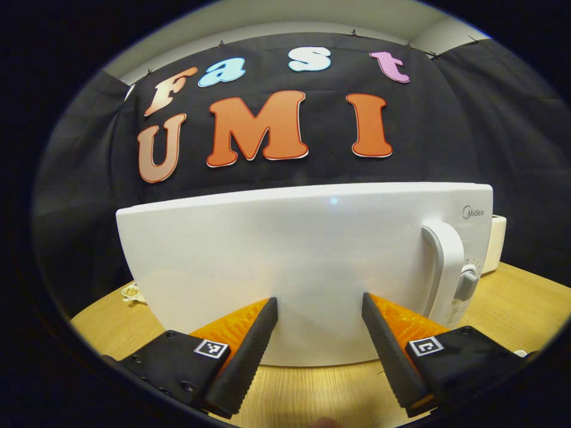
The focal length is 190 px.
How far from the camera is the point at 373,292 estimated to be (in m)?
0.135

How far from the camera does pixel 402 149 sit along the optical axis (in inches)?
20.73

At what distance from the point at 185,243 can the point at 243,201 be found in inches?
2.75

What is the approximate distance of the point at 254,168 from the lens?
0.638 metres

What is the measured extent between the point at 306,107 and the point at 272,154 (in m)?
0.235

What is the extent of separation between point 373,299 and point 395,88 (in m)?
0.821

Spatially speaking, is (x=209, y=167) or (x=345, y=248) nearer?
(x=345, y=248)

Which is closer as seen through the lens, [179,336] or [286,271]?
[179,336]

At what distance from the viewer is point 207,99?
62.5 centimetres

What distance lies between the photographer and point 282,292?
0.143m

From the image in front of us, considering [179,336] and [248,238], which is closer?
[179,336]

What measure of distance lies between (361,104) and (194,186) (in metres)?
0.708

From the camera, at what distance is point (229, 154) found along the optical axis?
2.076 feet

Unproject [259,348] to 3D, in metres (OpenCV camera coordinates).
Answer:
(-0.021, 0.095, 0.092)

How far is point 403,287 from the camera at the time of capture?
13.1 centimetres

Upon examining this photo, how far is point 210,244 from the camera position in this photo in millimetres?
149

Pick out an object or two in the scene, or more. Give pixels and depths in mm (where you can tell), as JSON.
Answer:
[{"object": "white box-shaped microwave oven", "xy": [303, 261], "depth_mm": 141}, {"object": "light wooden tabletop", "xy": [520, 303]}]

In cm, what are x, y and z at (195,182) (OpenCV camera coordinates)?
(-35.0, -13.4, 66.9)
